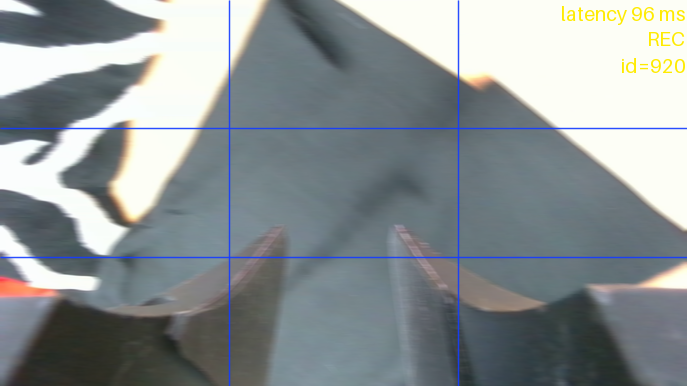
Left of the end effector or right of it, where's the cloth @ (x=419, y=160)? right
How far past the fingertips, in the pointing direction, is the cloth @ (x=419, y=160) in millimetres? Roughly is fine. 76
